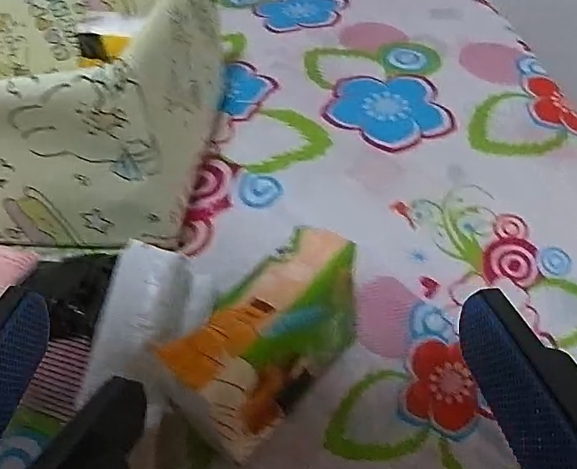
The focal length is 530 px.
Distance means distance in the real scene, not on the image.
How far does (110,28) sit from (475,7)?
1.061 ft

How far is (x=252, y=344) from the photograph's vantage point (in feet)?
0.479

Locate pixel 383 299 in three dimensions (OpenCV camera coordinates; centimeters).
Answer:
(4.0, 2.8, 21.9)

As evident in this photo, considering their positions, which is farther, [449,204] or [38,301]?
[449,204]

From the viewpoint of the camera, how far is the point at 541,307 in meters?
0.205

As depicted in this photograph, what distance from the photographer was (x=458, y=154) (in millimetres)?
279

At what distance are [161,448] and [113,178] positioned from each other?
111 millimetres

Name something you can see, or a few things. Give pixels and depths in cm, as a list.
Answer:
- orange-green tissue pack [266,348]: 14.9 cm

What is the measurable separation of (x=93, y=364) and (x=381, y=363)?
0.105 meters

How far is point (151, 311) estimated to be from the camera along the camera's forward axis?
0.554 feet

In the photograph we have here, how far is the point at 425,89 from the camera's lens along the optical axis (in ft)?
1.073

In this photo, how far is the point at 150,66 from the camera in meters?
0.196

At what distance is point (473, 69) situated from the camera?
34.0 cm

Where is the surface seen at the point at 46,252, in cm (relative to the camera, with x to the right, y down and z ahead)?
(-12.1, 1.2, 24.7)

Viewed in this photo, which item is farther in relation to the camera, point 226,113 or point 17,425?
point 226,113

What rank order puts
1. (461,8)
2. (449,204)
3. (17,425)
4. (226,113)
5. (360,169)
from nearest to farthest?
(17,425) → (449,204) → (360,169) → (226,113) → (461,8)

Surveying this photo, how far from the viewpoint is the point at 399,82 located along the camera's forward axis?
335mm

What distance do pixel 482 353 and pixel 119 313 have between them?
0.117 m
